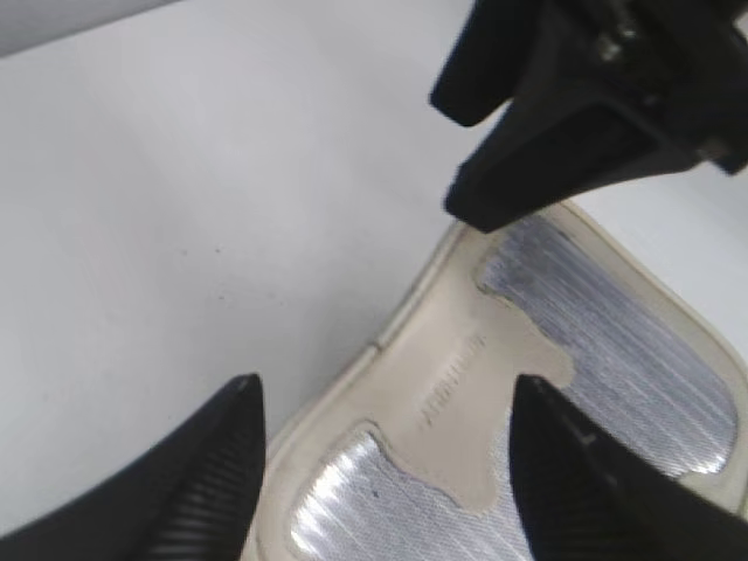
the lid seen at (x=469, y=399) forward offset from fingertips along the gripper's axis	73 mm.
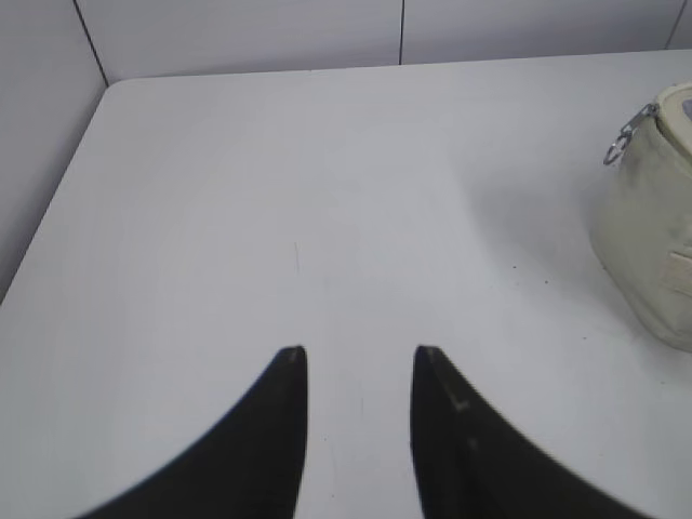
the bag seen at (x=649, y=239) forward offset from fingertips along the gripper's axis	269 mm.
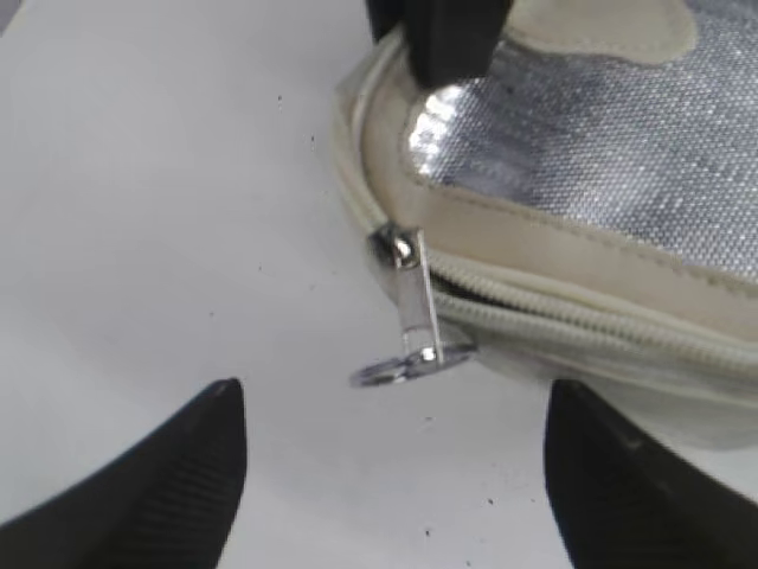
the silver slider seen at (x=397, y=251) forward offset from fingertips along the gripper's axis	16 mm.
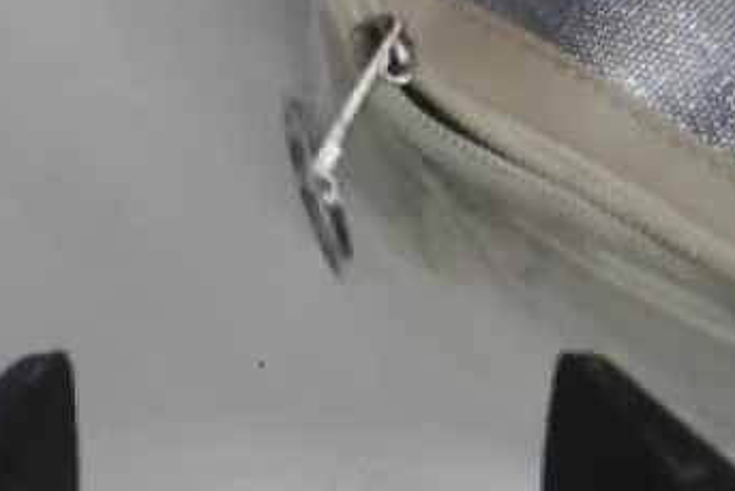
the zipper seen at (x=605, y=224) forward offset from fingertips along the gripper's axis	42 mm.
